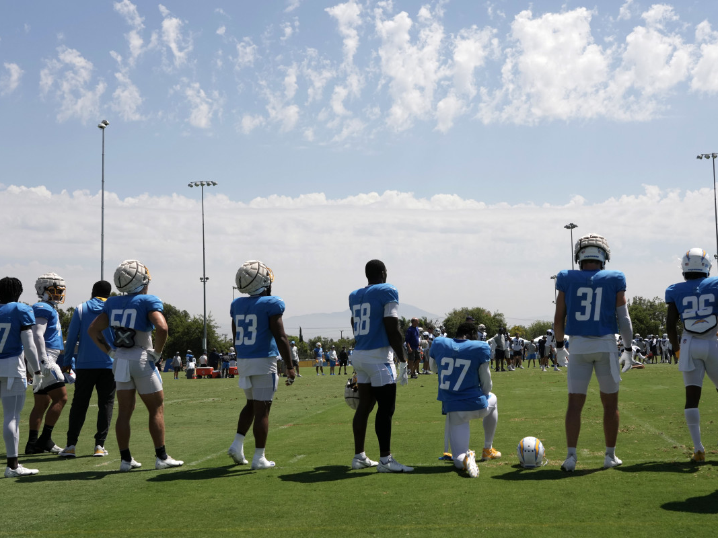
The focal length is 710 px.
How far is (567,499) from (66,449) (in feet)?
20.4

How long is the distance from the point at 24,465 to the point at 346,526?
17.0 feet

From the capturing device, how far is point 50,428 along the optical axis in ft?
31.0

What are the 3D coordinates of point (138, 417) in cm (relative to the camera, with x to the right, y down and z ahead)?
(-434, 292, 1398)

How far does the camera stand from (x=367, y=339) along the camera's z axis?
7.45 meters

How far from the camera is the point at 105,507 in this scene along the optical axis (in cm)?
595

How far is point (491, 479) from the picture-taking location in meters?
6.67

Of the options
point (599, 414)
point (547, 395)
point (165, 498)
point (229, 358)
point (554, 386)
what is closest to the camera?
point (165, 498)

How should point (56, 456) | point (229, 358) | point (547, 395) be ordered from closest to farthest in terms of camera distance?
point (56, 456)
point (547, 395)
point (229, 358)

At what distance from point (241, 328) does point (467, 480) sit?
293 cm

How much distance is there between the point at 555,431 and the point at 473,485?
403 centimetres

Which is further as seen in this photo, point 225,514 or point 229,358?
point 229,358

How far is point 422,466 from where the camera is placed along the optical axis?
7.52m

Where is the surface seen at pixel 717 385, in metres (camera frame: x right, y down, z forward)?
(3.81, 1.24, 7.67)

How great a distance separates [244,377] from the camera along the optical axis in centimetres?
781

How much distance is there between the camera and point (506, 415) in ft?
40.5

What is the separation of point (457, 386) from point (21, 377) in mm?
4588

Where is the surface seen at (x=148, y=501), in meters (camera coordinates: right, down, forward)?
(-1.81, 2.00, 6.11)

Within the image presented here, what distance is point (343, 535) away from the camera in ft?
16.0

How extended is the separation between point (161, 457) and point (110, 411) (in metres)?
1.74

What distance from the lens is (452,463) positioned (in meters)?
7.59

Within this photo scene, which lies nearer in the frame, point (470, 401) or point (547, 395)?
point (470, 401)

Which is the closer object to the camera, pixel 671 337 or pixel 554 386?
pixel 671 337
